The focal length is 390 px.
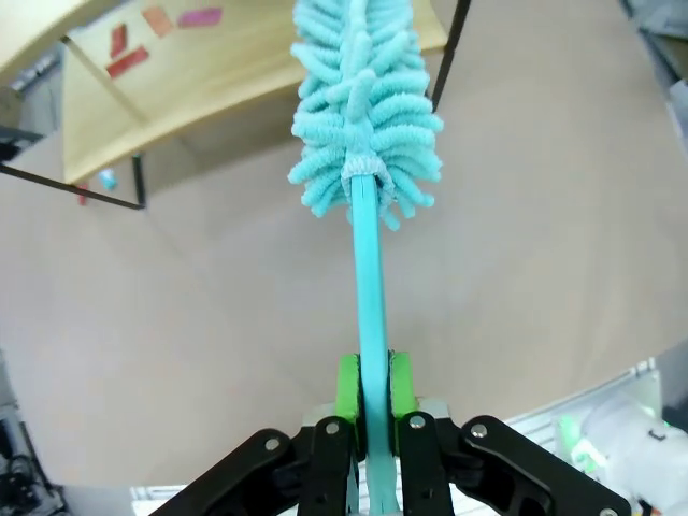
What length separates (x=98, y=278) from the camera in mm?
488

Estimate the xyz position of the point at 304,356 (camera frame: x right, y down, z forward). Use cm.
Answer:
(-5.4, 11.0, 46.4)

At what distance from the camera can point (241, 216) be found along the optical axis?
47.4cm

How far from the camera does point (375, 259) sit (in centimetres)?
13.6

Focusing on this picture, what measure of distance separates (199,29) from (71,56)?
0.18 metres

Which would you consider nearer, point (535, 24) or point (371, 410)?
point (371, 410)

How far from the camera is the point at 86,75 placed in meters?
0.32

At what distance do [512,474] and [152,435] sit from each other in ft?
1.79

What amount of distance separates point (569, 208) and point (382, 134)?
0.41 metres

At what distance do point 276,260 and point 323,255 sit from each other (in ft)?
0.19

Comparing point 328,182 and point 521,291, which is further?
point 521,291

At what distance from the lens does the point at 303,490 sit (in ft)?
0.28

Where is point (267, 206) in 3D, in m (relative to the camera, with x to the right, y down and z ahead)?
(-0.101, -0.072, 0.472)

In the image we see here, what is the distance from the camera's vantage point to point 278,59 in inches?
12.16

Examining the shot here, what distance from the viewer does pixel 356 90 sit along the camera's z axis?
127 millimetres

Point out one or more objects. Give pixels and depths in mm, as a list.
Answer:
- duster (360, 118): 131 mm

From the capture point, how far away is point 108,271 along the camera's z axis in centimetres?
48.7

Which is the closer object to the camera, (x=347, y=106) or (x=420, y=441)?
(x=420, y=441)
